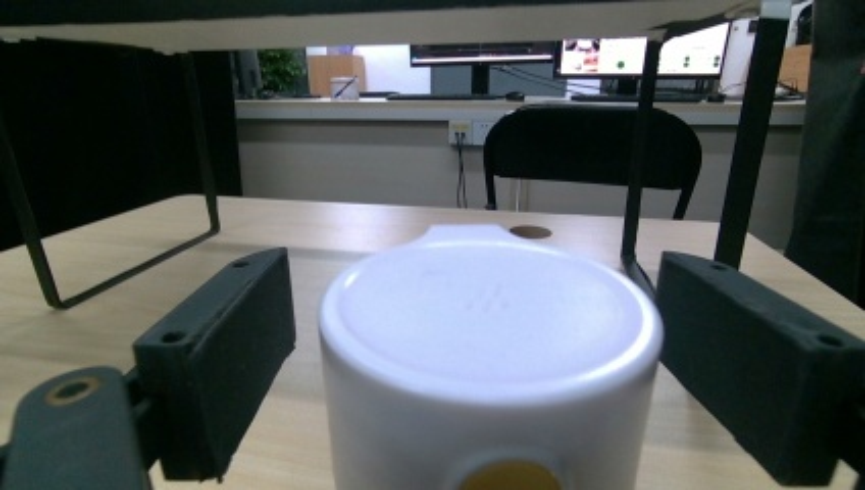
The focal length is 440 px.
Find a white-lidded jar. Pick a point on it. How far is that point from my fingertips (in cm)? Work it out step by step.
Where the fingertips would meet: pixel (466, 268), depth ≈ 11.2 cm
White-lidded jar: pixel (490, 335), depth ≈ 7.1 cm
Forward = object depth - fingertip depth = 7.1 - 11.2 = -4.1 cm
Right of the fingertips ≈ 0.1 cm
Down from the fingertips ≈ 0.8 cm
Distance = √(forward² + right² + down²) = √((-4.1)² + 0.1² + 0.8²) = 4.2 cm
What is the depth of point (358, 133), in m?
1.669
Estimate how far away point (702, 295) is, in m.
0.081
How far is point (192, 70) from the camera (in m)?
0.467
